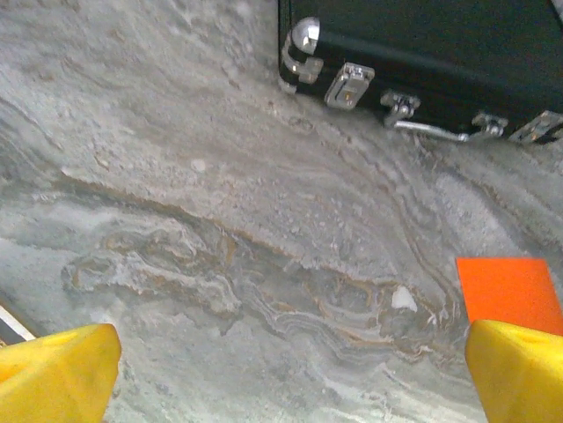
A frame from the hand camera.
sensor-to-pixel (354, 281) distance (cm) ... 25.0
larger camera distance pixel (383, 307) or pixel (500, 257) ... pixel (500, 257)
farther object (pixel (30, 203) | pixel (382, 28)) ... pixel (382, 28)
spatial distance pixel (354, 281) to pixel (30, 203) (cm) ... 21.6
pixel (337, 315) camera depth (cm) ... 23.7
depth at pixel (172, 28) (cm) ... 28.7
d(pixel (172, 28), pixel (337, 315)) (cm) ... 26.4
